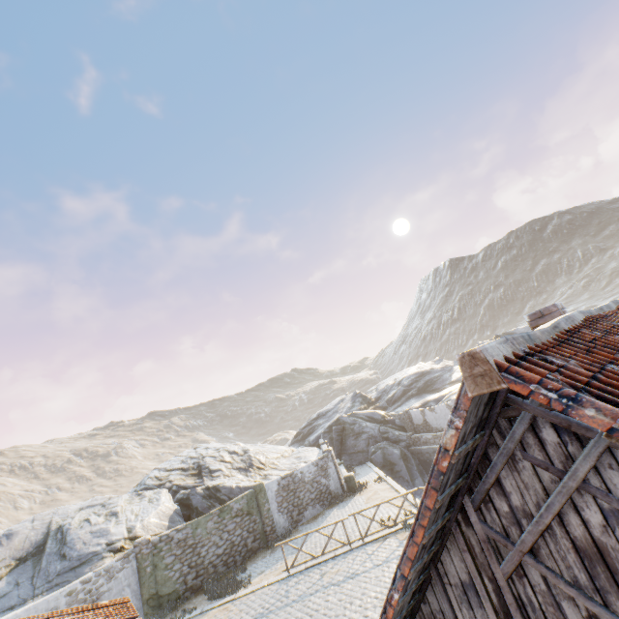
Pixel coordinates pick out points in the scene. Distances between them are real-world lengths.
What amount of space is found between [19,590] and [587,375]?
21908 millimetres

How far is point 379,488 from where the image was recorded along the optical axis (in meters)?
20.5

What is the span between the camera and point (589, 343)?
3156mm

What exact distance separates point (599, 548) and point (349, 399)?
129 ft

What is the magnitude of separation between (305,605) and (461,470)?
1206cm

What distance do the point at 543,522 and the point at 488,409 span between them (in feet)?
3.21

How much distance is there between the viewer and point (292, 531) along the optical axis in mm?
18531

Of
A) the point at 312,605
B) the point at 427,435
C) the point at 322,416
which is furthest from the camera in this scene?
the point at 322,416

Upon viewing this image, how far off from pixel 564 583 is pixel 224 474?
26096 millimetres

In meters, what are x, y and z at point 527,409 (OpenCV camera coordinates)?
(1.87, 0.86, 2.65)

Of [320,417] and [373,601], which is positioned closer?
[373,601]

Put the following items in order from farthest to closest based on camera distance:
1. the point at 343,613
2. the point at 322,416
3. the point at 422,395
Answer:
the point at 322,416
the point at 422,395
the point at 343,613

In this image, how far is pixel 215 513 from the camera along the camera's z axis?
17.0 meters

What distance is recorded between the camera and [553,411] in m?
2.53

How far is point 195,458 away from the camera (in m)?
28.0

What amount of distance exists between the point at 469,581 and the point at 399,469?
27.5 metres

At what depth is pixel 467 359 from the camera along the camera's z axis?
2363 mm

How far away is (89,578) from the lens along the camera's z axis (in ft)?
43.1

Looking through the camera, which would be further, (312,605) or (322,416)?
(322,416)

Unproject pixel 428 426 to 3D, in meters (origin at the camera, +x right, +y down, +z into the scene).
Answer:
(10.85, 10.59, 28.12)

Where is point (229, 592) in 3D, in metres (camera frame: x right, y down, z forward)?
(-3.51, 12.46, 13.63)

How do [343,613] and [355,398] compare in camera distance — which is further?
[355,398]

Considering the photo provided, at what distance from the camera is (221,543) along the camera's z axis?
16547mm
